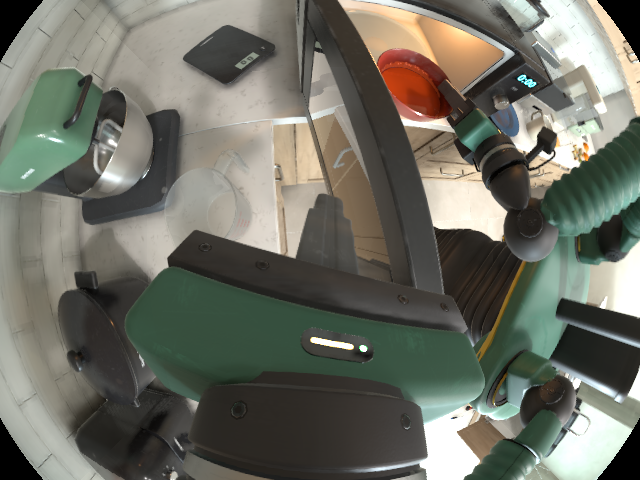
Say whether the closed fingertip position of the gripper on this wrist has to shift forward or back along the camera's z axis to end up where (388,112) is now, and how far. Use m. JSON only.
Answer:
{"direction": "back", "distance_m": 0.036}

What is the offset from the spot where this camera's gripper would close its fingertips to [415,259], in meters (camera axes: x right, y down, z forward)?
(0.065, 0.041, -0.031)

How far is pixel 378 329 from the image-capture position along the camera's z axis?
0.06 meters

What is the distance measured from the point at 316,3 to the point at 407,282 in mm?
296

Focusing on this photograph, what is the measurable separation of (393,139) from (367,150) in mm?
27

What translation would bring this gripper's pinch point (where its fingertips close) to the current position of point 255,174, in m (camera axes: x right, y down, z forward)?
(-0.136, -0.105, 0.235)

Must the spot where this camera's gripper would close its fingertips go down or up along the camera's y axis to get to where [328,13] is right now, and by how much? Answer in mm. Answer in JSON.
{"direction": "up", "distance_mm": 203}

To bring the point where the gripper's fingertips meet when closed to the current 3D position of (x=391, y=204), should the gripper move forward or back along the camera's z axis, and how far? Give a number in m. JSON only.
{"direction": "back", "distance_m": 0.026}

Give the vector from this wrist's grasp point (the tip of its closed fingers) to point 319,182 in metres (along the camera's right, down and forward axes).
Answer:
(-0.009, -0.331, 1.158)

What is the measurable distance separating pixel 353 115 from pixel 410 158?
0.07 meters

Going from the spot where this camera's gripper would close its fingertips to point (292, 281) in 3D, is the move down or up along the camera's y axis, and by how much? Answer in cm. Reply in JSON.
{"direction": "down", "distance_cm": 3.9}

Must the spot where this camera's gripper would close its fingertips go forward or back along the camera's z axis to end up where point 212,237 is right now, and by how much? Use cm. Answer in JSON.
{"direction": "back", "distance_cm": 11.1}

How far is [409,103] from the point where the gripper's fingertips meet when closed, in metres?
0.26

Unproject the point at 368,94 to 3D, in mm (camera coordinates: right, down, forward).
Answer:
(38, -115, 145)

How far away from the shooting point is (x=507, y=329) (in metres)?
0.26

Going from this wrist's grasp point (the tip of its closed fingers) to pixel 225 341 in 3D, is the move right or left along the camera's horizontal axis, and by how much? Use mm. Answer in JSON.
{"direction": "left", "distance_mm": 27}

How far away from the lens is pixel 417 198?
151 millimetres

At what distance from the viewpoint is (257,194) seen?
421mm

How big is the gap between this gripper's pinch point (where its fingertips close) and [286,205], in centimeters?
117.8

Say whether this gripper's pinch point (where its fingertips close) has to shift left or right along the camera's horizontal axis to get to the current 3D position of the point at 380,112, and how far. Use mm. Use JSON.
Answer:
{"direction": "right", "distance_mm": 41}
